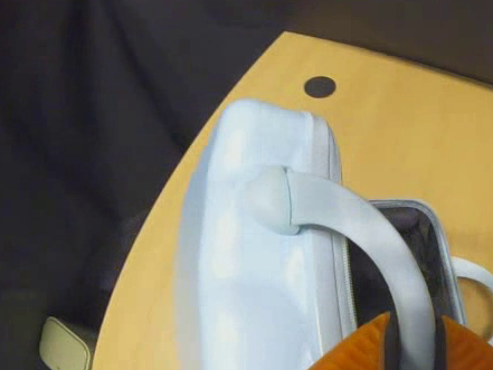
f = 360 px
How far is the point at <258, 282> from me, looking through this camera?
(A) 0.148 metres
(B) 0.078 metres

A

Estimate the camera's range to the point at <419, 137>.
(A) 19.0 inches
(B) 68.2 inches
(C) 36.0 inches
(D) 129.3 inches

A

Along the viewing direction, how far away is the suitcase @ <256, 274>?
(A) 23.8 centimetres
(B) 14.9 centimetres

B

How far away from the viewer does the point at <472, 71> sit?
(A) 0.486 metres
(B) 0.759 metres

A

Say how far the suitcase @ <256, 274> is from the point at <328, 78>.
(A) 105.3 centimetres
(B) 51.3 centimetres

B

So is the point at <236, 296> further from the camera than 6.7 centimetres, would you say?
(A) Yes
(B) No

A

